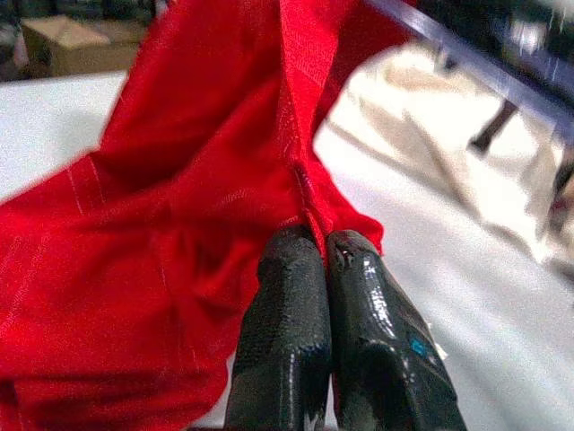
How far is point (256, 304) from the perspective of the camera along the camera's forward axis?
65 mm

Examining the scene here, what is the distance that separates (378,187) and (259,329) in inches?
14.87

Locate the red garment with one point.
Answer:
(179, 206)

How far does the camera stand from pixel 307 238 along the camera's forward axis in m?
0.079

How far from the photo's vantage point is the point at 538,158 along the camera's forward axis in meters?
0.428

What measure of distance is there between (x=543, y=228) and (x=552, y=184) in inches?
2.52

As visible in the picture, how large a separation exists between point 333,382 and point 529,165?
1.542ft

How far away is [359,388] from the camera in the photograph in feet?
0.193

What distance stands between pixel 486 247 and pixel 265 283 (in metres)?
0.367

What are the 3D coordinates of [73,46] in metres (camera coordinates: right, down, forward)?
(-0.583, -0.468, 0.972)

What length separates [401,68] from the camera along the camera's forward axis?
1.949ft

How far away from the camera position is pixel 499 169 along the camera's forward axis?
425 millimetres

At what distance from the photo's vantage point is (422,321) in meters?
0.065

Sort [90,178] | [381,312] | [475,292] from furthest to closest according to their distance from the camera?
[475,292] → [90,178] → [381,312]

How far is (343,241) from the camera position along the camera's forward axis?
0.078 meters

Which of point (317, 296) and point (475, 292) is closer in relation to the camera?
point (317, 296)

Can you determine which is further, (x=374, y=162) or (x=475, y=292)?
(x=374, y=162)

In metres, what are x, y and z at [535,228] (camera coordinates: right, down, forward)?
(0.269, 0.010, 0.393)
